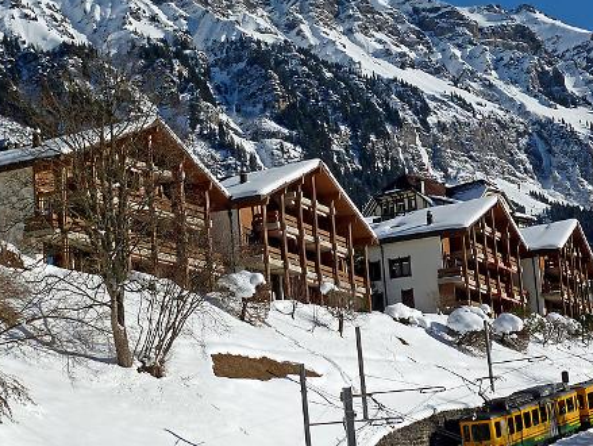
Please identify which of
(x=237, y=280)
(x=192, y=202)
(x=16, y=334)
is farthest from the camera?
(x=192, y=202)

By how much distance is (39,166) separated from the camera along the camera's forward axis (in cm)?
4429

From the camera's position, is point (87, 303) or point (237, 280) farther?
point (237, 280)

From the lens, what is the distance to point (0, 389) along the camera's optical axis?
85.4 feet

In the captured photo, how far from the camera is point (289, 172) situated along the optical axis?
65.8 m

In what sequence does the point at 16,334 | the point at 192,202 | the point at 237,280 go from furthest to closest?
the point at 192,202, the point at 237,280, the point at 16,334

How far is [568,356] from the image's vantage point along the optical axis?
7608 centimetres

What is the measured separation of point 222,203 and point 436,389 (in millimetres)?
19986

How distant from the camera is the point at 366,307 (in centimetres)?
7023

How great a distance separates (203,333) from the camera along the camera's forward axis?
42.2 metres

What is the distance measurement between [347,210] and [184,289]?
1428 inches

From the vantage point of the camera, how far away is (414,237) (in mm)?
79023

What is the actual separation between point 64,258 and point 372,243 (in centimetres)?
3719

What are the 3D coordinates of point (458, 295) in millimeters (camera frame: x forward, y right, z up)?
(78831, 11945, -5326)

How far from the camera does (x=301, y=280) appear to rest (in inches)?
2630

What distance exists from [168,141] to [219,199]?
14.3 meters

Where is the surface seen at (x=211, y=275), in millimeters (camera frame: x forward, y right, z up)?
(42635, -3366, -2060)

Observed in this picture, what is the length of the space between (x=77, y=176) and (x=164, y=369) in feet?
23.2

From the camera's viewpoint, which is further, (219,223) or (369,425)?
(219,223)

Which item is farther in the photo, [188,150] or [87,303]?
[188,150]

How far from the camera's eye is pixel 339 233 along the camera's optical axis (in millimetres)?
74316

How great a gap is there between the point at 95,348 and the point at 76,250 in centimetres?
1137

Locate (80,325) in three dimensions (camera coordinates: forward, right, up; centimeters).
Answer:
(3743, -748, -353)
